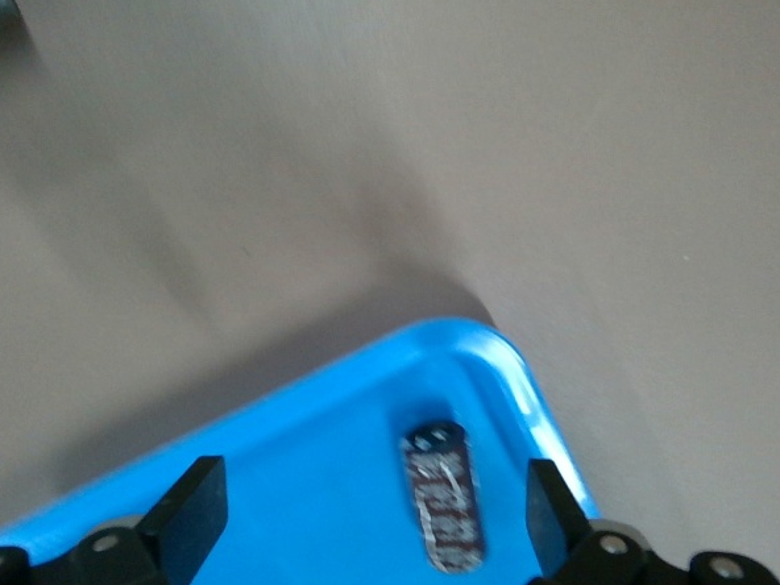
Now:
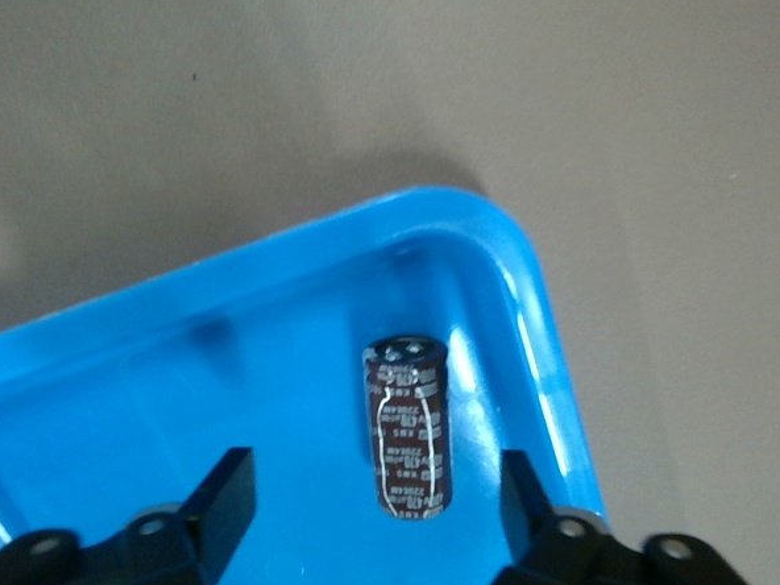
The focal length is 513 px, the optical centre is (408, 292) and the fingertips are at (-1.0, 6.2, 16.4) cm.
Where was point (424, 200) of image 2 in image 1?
[430, 328]
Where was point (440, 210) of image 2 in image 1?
[443, 333]
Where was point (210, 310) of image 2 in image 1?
[279, 427]
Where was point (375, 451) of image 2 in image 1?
[419, 520]
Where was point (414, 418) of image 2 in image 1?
[445, 492]
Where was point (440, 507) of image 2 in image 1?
[481, 562]
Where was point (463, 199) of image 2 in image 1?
[459, 324]
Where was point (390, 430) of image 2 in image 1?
[428, 503]
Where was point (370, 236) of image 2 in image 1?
[393, 358]
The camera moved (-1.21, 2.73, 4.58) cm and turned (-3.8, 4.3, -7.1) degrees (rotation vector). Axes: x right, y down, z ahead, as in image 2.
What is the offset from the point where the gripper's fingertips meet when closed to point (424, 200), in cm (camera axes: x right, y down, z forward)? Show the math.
Match in image 1: (430, 328)
Lens distortion: small
Corrected for the turn = (430, 328) rotated by (3.8, -4.3, 7.1) degrees = (389, 294)
Parallax in y = 294 - 200 = 94 px
Pixels from centre = 294 - 292 = 2 px
Depth = (focal length · move down - pixels from centre · move ahead) / parallax = (513 · 2.73 - 2 · 4.58) / 94 = (1400.49 - 9.16) / 94 = 1391.33 / 94 = 14.8 cm
Right of the camera = (x - centre x) · depth / focal length = (424 - 408) · 14.8 / 513 = 0.5 cm
Down from the camera = (y - centre y) · depth / focal length = (200 - 292) · 14.8 / 513 = -2.7 cm
From the fingertips = (right, down, depth) - fingertips = (0.5, -2.7, 14.8) - (-1.0, 6.2, 16.4) = (1.5, -8.9, -1.6) cm
Would closing now pinch that exact spot? no
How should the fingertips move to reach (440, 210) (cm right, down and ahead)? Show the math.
Match in image 1: (443, 333)
Lens distortion: small
Corrected for the turn = (443, 333) rotated by (3.8, -4.3, 7.1) degrees = (401, 301)
Parallax in y = 301 - 210 = 91 px
Pixels from centre = 301 - 292 = 9 px
Depth = (focal length · move down - pixels from centre · move ahead) / parallax = (513 · 2.73 - 9 · 4.58) / 91 = (1400.49 - 41.22) / 91 = 1359.27 / 91 = 14.9 cm
Right of the camera = (x - centre x) · depth / focal length = (440 - 408) · 14.9 / 513 = 0.9 cm
Down from the camera = (y - centre y) · depth / focal length = (210 - 292) · 14.9 / 513 = -2.4 cm
From the fingertips = (right, down, depth) - fingertips = (0.9, -2.4, 14.9) - (-1.0, 6.2, 16.4) = (1.9, -8.6, -1.5) cm
Would closing now pinch that exact spot? no
